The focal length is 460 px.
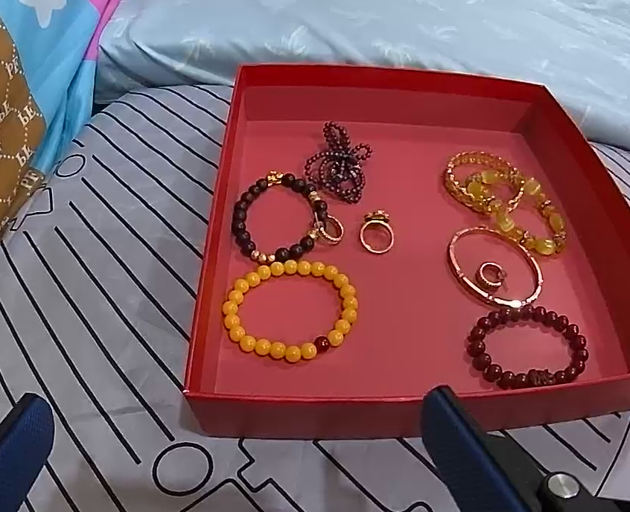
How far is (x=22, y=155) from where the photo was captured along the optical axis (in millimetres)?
270

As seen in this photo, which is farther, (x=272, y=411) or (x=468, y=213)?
(x=468, y=213)

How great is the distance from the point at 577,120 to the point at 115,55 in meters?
0.41

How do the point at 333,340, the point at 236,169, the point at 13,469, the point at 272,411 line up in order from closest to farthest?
1. the point at 13,469
2. the point at 272,411
3. the point at 333,340
4. the point at 236,169

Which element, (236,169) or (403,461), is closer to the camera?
(403,461)

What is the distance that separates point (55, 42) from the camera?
29.8cm

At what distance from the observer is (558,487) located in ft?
0.23

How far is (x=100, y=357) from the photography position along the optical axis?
20.4 cm

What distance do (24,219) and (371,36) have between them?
0.31 m

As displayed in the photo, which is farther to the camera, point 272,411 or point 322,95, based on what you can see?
point 322,95

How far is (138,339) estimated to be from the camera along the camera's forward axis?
0.21 m

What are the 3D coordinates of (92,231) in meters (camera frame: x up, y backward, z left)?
(0.016, -0.256, 0.135)

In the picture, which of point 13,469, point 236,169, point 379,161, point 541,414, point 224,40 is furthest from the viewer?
point 224,40

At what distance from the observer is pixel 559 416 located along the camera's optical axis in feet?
0.61

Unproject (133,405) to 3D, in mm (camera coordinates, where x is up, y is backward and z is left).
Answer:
(-69, -191, 81)

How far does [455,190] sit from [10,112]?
1.000ft

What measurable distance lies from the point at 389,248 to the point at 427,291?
0.03 metres

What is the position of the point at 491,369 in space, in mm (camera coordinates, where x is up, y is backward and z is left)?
(-54, -207, -87)

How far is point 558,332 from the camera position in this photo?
22.7cm

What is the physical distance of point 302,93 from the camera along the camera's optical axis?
31.6cm

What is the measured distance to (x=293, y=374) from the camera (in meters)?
0.20

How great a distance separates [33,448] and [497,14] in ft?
1.80

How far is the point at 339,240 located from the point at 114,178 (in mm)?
159
